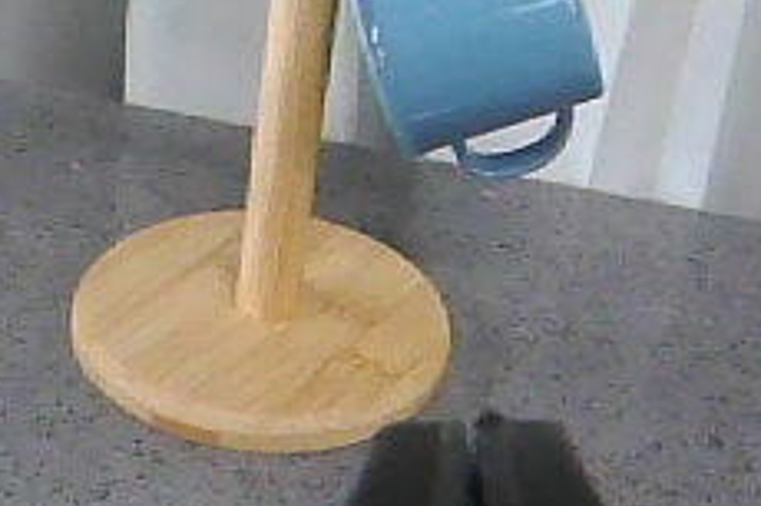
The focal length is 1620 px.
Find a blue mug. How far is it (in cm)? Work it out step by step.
Location: (471, 18)
Edges: (371, 75), (588, 25)
Apparent size = √((588 - 371)² + (75 - 25)²) = 223 px
Real size ≈ 6.8 cm
Distance = focal length × real size / apparent size = 1620 × 6.8 / 223 = 49.4 cm
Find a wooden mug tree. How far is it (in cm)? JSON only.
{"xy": [259, 325], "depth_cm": 55.7}
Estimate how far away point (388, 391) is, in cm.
53.6
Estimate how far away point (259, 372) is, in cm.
53.4
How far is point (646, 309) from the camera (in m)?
0.626
